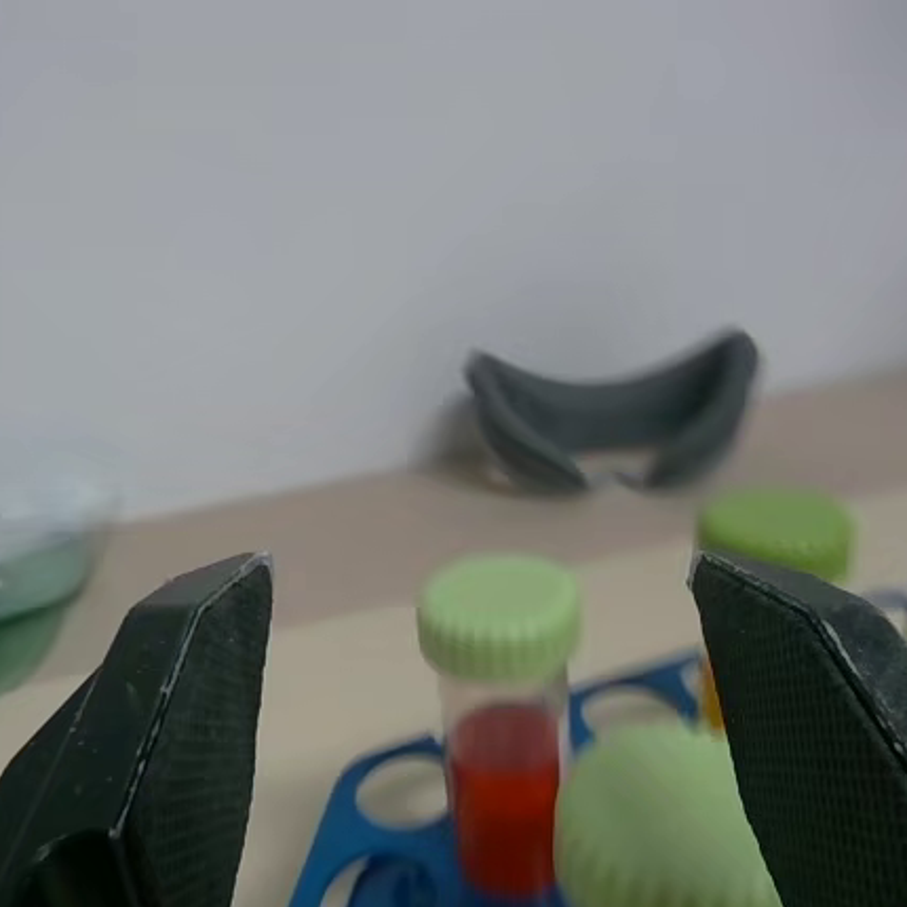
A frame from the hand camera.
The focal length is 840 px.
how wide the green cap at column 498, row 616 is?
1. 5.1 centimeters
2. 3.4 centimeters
2. 3.4 centimeters
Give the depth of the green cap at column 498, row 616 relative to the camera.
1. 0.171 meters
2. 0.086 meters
1. 0.171 meters
